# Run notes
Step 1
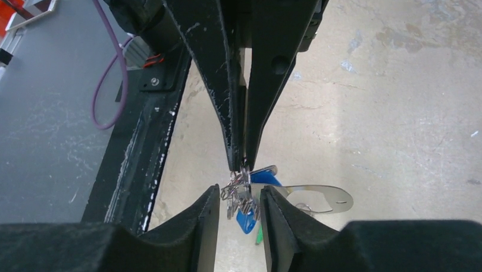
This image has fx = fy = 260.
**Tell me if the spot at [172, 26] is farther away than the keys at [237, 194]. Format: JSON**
{"estimate": true}

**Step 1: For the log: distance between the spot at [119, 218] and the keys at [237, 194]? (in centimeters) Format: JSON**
{"estimate_cm": 27.3}

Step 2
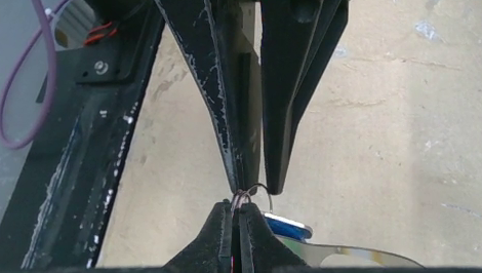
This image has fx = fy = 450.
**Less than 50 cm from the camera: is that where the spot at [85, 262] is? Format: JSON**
{"estimate": true}

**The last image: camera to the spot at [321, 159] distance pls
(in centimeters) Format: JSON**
{"estimate_cm": 32.8}

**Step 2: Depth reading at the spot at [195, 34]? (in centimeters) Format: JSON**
{"estimate_cm": 13.1}

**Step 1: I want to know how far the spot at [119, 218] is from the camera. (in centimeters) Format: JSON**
{"estimate_cm": 36.5}

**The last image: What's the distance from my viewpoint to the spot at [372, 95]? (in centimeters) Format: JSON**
{"estimate_cm": 33.5}

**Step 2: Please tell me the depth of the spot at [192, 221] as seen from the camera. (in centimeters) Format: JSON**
{"estimate_cm": 34.6}

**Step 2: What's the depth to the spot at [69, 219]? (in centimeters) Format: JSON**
{"estimate_cm": 38.6}

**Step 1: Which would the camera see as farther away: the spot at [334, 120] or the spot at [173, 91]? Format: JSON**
{"estimate": "spot at [173, 91]"}

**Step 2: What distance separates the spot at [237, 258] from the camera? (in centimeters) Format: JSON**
{"estimate_cm": 9.5}

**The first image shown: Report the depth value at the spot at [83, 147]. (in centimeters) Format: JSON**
{"estimate_cm": 43.9}

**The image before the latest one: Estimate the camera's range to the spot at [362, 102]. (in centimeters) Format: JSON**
{"estimate_cm": 32.1}

